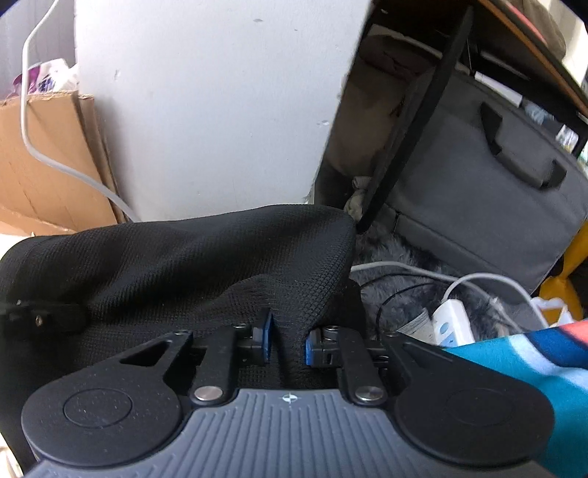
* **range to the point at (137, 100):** 15 cm
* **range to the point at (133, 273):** 14 cm
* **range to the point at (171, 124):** 17 cm
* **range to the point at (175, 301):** 14 cm
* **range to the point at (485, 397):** 5 cm
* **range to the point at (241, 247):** 14 cm
